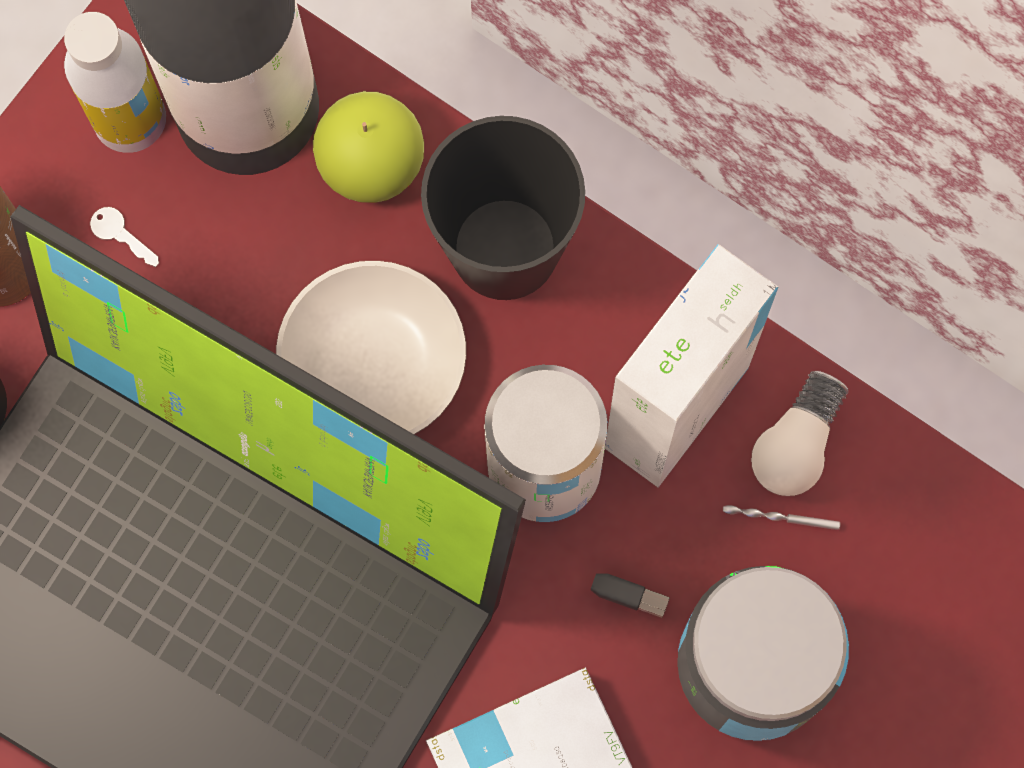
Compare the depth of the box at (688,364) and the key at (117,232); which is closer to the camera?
the box
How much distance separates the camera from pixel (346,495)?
1.32 m
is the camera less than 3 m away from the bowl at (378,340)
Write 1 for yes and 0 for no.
1
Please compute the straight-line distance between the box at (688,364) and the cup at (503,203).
0.25 m
